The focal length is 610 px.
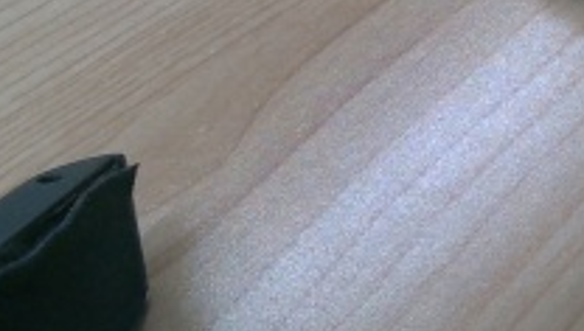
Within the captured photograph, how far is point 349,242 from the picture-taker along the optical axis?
0.10 m

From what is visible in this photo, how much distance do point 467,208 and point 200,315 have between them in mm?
46

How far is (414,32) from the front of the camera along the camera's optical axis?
0.378 ft

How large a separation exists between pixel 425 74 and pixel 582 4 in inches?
1.39

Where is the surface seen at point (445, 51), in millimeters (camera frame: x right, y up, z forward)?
(29, 21, 112)

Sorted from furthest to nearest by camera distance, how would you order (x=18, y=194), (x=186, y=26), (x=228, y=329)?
(x=186, y=26), (x=228, y=329), (x=18, y=194)

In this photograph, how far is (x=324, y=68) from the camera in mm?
115

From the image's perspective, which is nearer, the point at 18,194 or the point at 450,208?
the point at 18,194

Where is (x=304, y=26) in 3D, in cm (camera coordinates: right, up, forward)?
(0.3, 2.7, 11.9)

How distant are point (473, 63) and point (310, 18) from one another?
3.3 centimetres

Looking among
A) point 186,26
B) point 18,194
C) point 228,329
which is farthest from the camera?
point 186,26

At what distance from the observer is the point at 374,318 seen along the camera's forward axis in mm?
94

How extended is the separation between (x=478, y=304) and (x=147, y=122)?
0.07 metres

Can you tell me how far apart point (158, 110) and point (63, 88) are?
1.9 centimetres

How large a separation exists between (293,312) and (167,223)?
27mm

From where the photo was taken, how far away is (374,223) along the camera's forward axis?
0.10m

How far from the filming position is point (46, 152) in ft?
0.38

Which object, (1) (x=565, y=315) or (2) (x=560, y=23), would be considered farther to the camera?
(2) (x=560, y=23)

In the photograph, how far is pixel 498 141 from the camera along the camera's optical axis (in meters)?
0.10

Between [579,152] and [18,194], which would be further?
[579,152]

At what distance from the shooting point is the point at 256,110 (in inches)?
4.45

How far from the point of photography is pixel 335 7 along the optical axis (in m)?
0.12

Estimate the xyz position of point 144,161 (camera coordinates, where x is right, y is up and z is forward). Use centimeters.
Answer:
(-2.5, 0.1, 11.2)
